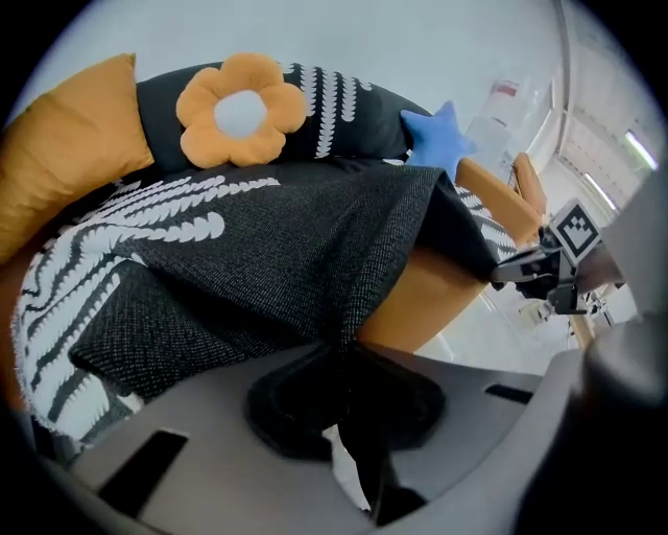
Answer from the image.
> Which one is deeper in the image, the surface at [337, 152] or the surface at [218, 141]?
the surface at [337, 152]
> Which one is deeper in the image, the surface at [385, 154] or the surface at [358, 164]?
the surface at [385, 154]
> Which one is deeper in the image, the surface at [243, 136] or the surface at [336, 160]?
the surface at [336, 160]
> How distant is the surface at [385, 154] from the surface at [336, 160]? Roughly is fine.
approximately 25 cm
